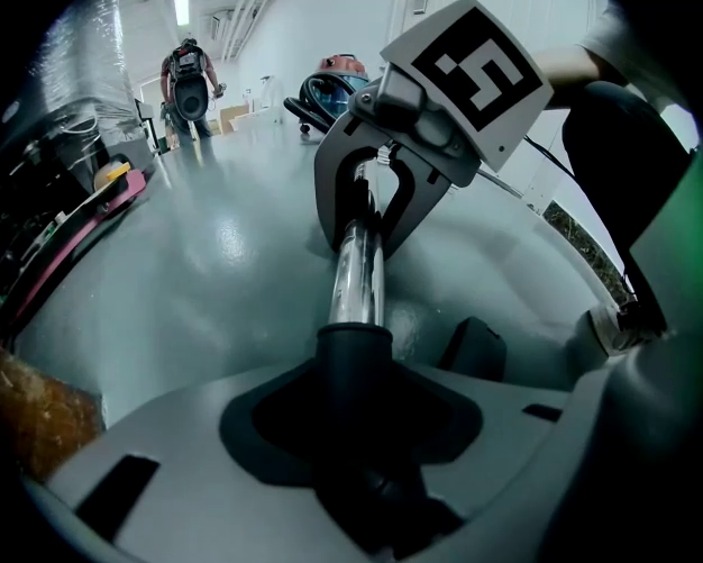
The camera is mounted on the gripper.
For this image, determine the depth of the surface at 419,323. Give it in centimetres. No need to be exact. Use a full sentence. Answer: The distance between the lens and the surface at 419,323 is 14 centimetres.
Based on this photo, what's the distance between the surface at 243,239 and the floor nozzle located at 353,372 in centimetres? No need to be exact. Use a full sentence. Answer: The real-world distance between the surface at 243,239 and the floor nozzle located at 353,372 is approximately 18 centimetres.
What's the depth to the floor nozzle located at 353,372 in centimetres? No need to be exact. Use a full sentence. Answer: The floor nozzle located at 353,372 has a depth from the camera of 7 centimetres.
